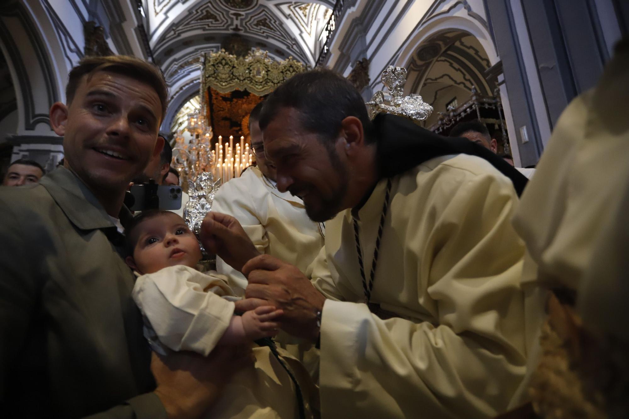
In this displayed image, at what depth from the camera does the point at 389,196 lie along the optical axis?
1.31 metres

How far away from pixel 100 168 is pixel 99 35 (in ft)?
24.1

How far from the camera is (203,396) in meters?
0.97

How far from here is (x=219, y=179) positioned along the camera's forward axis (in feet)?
12.7

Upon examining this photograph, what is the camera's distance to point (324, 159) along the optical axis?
1.29 meters

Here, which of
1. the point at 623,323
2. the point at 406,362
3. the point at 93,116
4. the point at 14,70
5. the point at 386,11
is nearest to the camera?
the point at 623,323

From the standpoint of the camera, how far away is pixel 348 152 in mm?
1333

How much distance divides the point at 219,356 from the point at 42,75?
699cm

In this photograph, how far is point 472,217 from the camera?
3.38ft

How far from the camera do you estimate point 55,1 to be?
570 cm

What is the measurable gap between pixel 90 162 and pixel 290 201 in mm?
1158

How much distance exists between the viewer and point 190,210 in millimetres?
2527

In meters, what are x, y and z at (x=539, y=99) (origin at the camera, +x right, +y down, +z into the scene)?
(2.39, -1.17, 3.91)

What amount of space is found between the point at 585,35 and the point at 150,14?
13009 millimetres

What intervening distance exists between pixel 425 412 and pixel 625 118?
32.1 inches

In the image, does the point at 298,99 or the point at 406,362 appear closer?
the point at 406,362

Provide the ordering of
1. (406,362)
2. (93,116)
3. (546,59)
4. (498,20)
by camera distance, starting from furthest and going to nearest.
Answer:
(498,20), (546,59), (93,116), (406,362)

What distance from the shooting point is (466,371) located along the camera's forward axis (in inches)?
35.4

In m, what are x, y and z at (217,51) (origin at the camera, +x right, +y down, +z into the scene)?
(-3.86, -6.30, 14.67)

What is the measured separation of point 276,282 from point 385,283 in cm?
38

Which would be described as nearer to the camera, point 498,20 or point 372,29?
point 498,20

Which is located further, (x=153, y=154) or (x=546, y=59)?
(x=546, y=59)

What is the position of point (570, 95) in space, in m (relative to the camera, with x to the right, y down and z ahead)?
(2.39, -1.06, 3.45)
